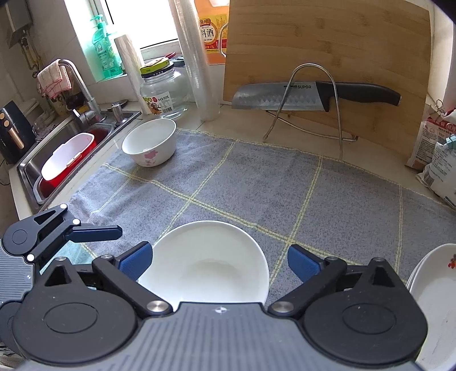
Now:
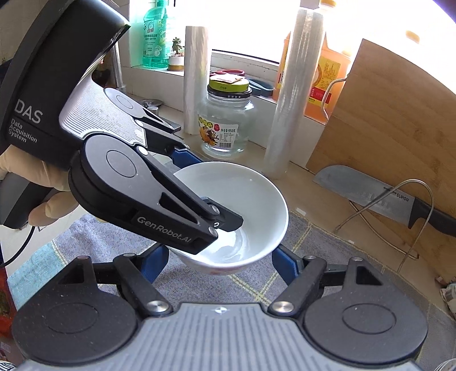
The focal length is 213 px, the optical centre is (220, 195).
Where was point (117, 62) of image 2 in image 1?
[81, 83]
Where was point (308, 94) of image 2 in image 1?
[202, 45]
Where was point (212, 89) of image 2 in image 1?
[142, 74]
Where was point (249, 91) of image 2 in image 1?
[171, 64]
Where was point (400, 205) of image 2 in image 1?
[307, 94]
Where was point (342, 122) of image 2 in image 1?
[235, 54]
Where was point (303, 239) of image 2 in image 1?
[229, 152]
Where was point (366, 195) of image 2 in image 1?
[274, 99]
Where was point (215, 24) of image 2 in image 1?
[148, 24]
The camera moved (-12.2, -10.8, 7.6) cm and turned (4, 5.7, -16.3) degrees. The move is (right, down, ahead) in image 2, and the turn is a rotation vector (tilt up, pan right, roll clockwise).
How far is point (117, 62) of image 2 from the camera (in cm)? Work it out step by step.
Match in image 1: (81, 83)
Lens distortion: too large to triangulate
Estimated depth ≈ 42.1 cm
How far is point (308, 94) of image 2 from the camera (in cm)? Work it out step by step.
Match in image 1: (202, 45)
Lens distortion: too large to triangulate
Estimated depth ≈ 26.8 cm
